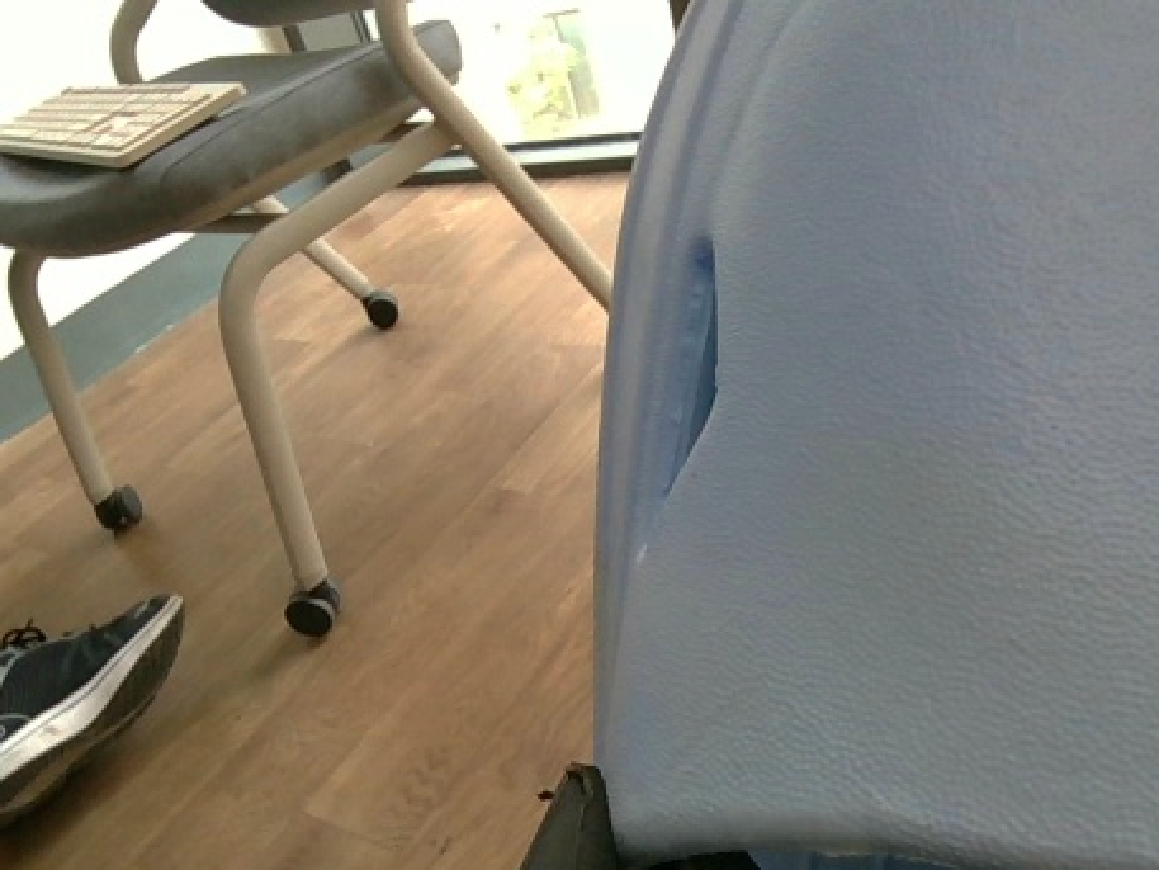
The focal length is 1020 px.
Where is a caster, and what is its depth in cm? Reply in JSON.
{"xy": [313, 607], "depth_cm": 97.1}
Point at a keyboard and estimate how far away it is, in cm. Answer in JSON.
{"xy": [100, 125], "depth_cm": 80.9}
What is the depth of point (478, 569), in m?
1.00
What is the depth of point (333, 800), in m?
0.82
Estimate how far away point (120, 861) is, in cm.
84.2
